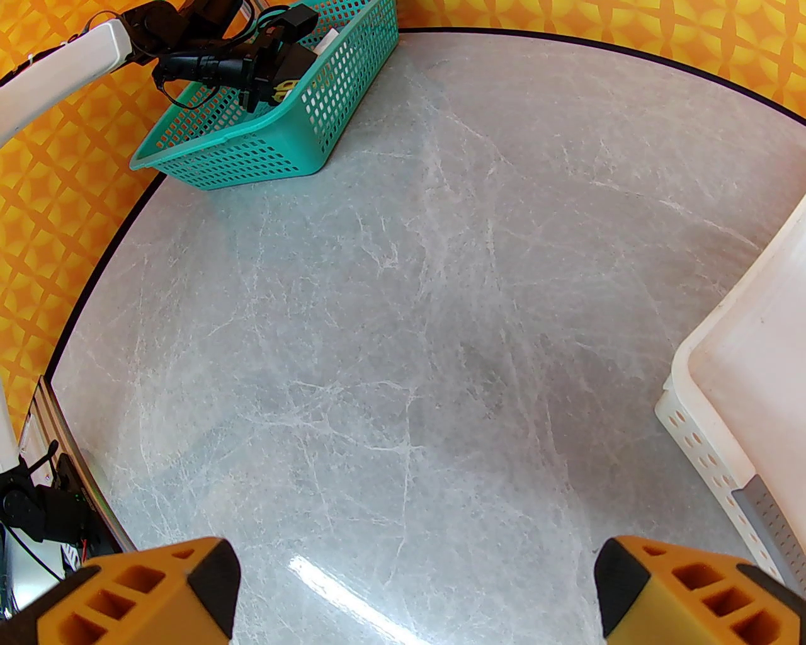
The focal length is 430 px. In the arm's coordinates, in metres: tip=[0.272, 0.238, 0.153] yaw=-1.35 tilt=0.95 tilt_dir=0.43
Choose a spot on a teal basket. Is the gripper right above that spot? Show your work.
Teal basket: pixel (216, 144)
Going straight down, the gripper lands at: (488, 540)
Offset right in the picture ≈ -0.185 m
Offset up in the picture ≈ 0.293 m
Picture right, in the arm's axes = (cos(yaw), sin(yaw)) = (cos(-1.35), sin(-1.35)) = (0.219, -0.976)
Picture up, in the arm's axes = (-sin(yaw), cos(yaw)) = (0.976, 0.219)
Move = offset right × picture right + offset up × picture up = -0.185 × (0.219, -0.976) + 0.293 × (0.976, 0.219) = (0.245, 0.245) m
New position = tip + move = (0.272, 0.238) + (0.245, 0.245) = (0.517, 0.483) m
Distance to move = √(0.245² + 0.245²) = 0.346 m
Lined up (within 0.02 m)? 0.346 ≥ 0.02, so no
